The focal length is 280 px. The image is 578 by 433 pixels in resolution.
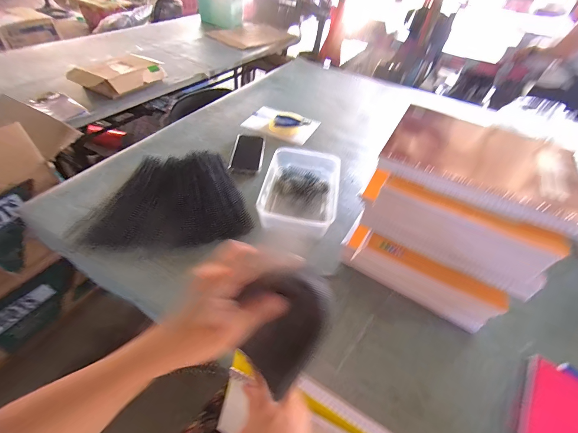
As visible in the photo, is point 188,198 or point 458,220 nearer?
point 458,220

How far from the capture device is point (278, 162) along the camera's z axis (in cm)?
69.7

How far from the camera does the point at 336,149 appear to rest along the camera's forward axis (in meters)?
0.857

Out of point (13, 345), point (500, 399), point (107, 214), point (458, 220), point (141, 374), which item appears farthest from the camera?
point (13, 345)

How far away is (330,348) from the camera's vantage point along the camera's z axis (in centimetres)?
42.7

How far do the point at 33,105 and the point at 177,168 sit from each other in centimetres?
88.4

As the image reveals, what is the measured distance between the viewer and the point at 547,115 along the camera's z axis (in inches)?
39.06

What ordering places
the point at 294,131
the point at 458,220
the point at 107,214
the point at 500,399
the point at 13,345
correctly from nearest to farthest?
the point at 458,220 < the point at 500,399 < the point at 107,214 < the point at 294,131 < the point at 13,345

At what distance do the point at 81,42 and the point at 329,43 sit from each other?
5.714 feet

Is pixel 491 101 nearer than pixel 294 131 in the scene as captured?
No

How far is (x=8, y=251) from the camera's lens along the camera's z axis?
3.006 ft

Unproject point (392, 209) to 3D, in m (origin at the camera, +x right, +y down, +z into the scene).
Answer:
(0.144, -0.010, 0.385)

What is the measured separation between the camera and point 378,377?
0.413 meters

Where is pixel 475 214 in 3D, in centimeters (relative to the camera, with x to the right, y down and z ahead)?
(23.0, -0.3, 34.2)

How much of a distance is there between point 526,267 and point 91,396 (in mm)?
462

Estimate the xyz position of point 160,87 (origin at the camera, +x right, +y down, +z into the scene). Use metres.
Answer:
(-0.631, -0.632, 1.354)

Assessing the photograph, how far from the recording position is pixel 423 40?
174.7 centimetres

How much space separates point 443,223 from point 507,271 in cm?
9.1

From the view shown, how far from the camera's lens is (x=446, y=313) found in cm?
43.6

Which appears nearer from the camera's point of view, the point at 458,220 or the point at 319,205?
the point at 458,220

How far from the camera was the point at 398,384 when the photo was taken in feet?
1.334

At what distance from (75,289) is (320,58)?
230.2 cm

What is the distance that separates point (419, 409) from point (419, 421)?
0.045 feet
